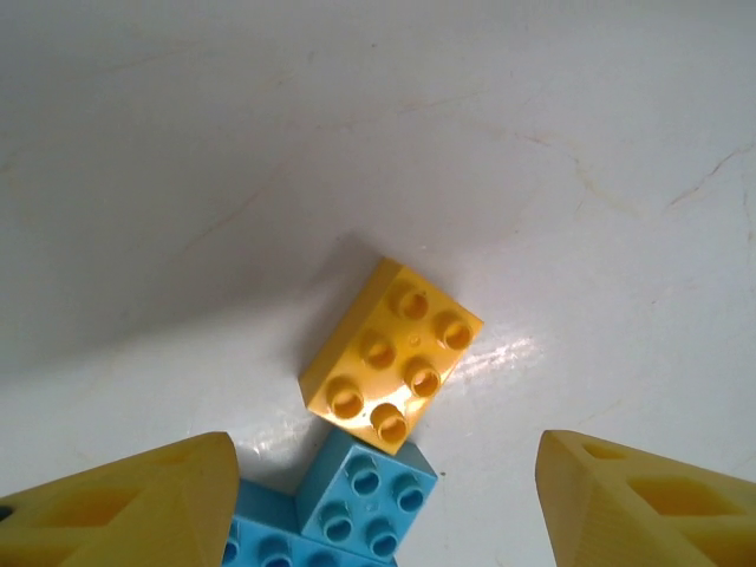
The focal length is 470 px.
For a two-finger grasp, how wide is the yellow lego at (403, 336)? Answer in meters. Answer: 0.03 m
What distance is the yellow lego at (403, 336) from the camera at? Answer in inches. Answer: 5 in
